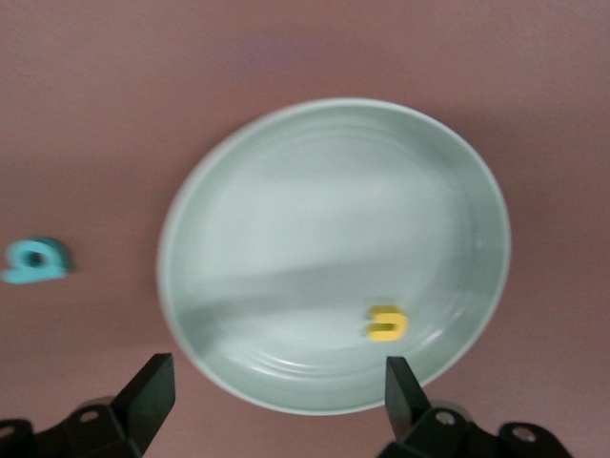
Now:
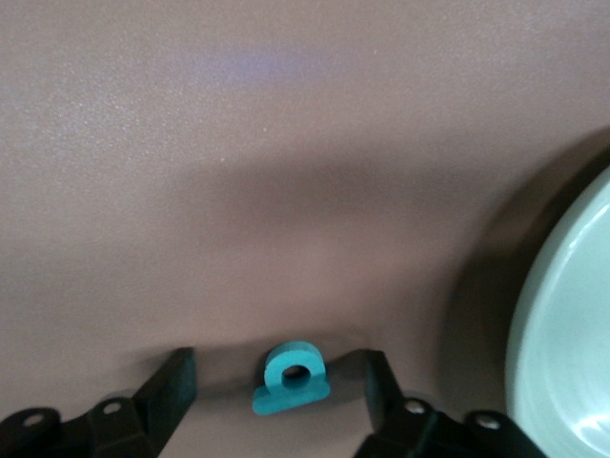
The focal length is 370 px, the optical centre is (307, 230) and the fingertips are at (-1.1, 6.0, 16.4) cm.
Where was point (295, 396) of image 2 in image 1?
[37, 273]
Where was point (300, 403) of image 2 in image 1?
[42, 279]
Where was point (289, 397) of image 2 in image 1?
[32, 273]
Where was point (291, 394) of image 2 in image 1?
[32, 271]
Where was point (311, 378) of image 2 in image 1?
[49, 263]
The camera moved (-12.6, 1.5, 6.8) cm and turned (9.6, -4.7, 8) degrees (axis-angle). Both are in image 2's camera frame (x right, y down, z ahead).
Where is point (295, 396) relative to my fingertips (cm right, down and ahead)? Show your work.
In image 1: (37, 273)
Lens distortion: small
With the camera's turn undone = (37, 273) rotated by (-9.6, 4.7, -8) degrees = (84, 369)
Disparity in x = 84 - 295 = -211 px
Pixels from centre = 84 - 307 = -223 px
Depth = (focal length * move right - pixels from centre * move ahead) / disparity = (370 * (-12.6) - (-223) * 6.8) / (-211) = (-4662 - (-1516.4)) / (-211) = -3145.6 / (-211) = 14.9 cm
Right of the camera = (x - centre x) * depth / focal length = (295 - 307) * 14.9 / 370 = -0.5 cm
Down from the camera = (y - centre y) * depth / focal length = (396 - 230) * 14.9 / 370 = 6.7 cm
From the fingertips = (right, down, depth) - fingertips = (-0.5, 6.7, 14.9) - (-1.1, 6.0, 16.4) = (0.6, 0.7, -1.5) cm
Is that point where the fingertips would close? yes
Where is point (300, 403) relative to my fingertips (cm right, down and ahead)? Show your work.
In image 1: (42, 279)
Lens distortion: small
With the camera's turn undone = (42, 279) rotated by (-9.6, 4.7, -8) degrees = (88, 374)
Disparity in x = 88 - 300 = -212 px
Pixels from centre = 88 - 307 = -219 px
Depth = (focal length * move right - pixels from centre * move ahead) / disparity = (370 * (-12.6) - (-219) * 6.8) / (-212) = (-4662 - (-1489.2)) / (-212) = -3172.8 / (-212) = 15.0 cm
Right of the camera = (x - centre x) * depth / focal length = (300 - 307) * 15.0 / 370 = -0.3 cm
Down from the camera = (y - centre y) * depth / focal length = (403 - 230) * 15.0 / 370 = 7.0 cm
From the fingertips = (right, down, depth) - fingertips = (-0.3, 7.0, 15.0) - (-1.1, 6.0, 16.4) = (0.8, 1.0, -1.4) cm
Is that point where the fingertips would close? yes
